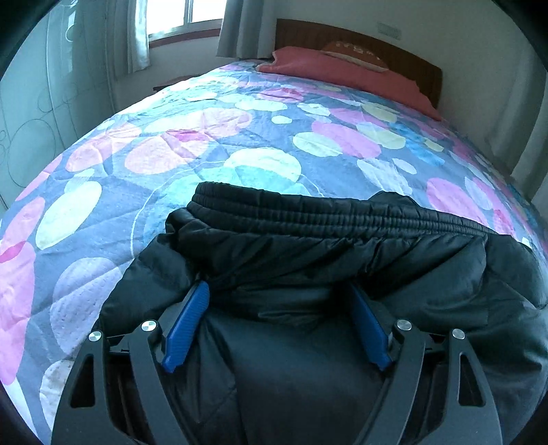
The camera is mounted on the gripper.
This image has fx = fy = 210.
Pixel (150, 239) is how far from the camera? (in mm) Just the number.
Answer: 130
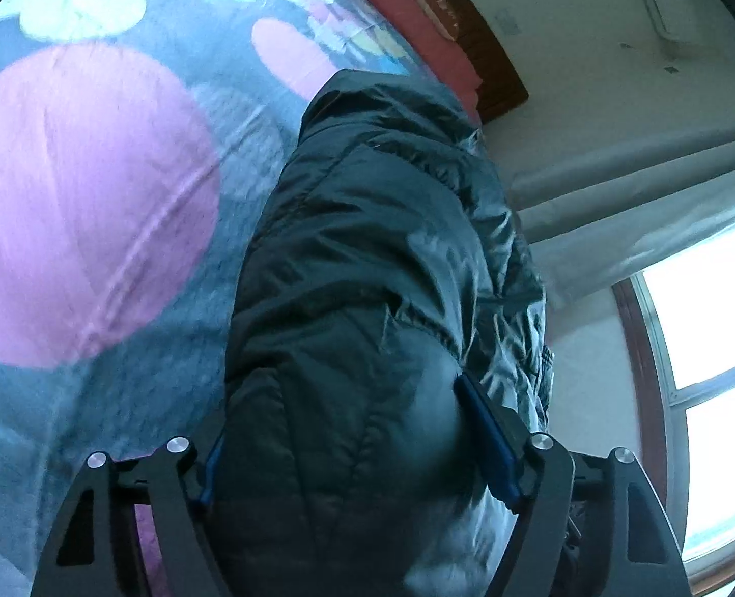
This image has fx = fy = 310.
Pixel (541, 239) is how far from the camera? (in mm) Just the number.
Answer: 831
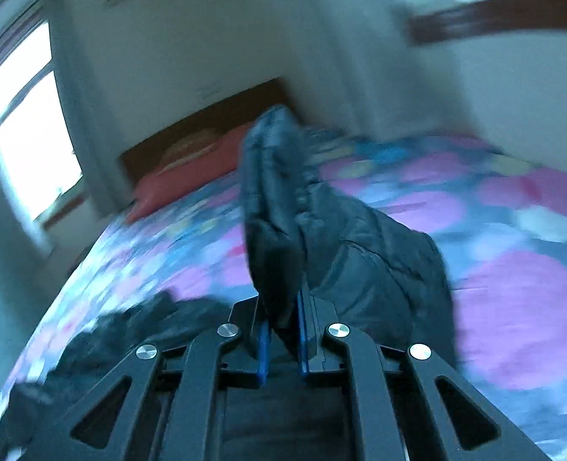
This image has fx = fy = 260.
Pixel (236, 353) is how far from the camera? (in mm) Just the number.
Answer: 74
